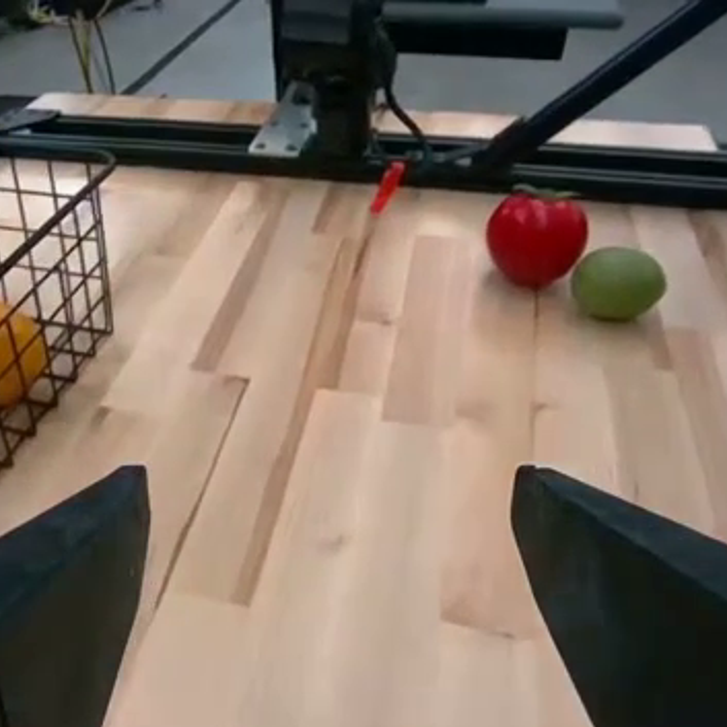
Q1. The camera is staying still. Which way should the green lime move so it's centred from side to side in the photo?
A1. left

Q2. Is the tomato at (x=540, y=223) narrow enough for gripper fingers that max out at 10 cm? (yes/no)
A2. yes

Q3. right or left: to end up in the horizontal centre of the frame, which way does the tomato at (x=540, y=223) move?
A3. left

